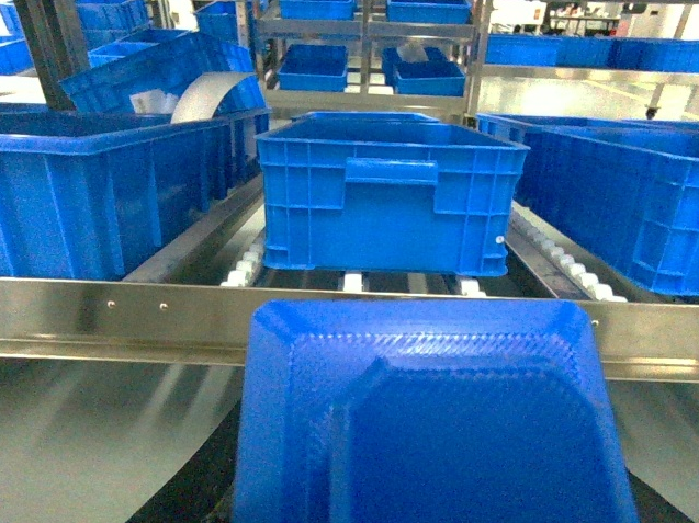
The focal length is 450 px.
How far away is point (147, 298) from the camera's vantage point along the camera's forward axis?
475 millimetres

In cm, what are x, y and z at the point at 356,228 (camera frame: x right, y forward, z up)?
(0.8, 54.4, 4.0)

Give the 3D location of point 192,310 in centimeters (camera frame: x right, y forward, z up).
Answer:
(-16.7, 47.7, -5.3)

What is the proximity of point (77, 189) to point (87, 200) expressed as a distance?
13 millimetres

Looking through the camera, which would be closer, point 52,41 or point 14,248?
point 14,248

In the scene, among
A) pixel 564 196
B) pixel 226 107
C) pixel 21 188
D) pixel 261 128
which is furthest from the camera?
pixel 261 128

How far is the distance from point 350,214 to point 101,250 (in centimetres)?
27.9

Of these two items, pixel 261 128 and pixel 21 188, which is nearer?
pixel 21 188

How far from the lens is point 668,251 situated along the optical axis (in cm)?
51.9

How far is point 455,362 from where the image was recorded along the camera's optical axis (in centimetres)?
6.7

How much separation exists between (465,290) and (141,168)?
16.83 inches

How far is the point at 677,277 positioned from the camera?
1.726 feet

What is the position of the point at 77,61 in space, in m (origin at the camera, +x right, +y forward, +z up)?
(-0.629, 1.049, 0.463)

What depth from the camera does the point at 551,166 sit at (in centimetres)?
81.2

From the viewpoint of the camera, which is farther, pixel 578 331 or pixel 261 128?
pixel 261 128

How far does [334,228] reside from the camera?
0.544m

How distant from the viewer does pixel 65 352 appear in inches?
19.59

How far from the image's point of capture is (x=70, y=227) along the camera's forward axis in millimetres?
465

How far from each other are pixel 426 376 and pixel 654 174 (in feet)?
1.943

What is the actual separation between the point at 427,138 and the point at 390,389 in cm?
89.8

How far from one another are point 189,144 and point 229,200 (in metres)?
0.148

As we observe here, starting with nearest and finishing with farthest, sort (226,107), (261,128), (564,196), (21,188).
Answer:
1. (21,188)
2. (564,196)
3. (226,107)
4. (261,128)

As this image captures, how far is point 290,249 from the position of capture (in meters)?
0.554
